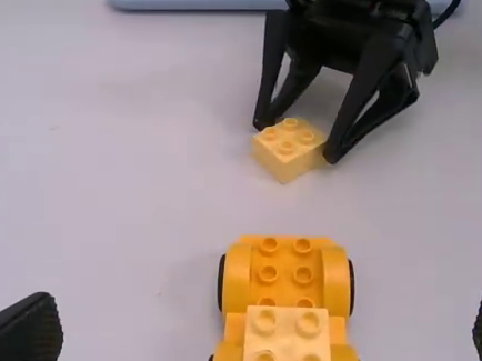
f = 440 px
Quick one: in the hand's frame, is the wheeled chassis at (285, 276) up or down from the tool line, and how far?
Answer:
6.3 centimetres down
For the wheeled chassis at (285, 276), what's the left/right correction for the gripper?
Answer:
0.8 centimetres to the right
